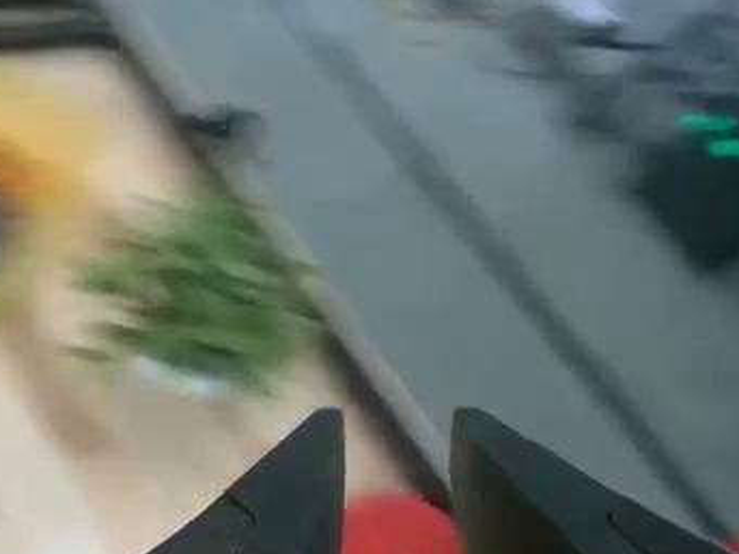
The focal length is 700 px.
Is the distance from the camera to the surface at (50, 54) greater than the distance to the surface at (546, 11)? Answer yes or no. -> No.
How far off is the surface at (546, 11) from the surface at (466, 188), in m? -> 1.07
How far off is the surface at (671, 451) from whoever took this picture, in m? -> 2.04
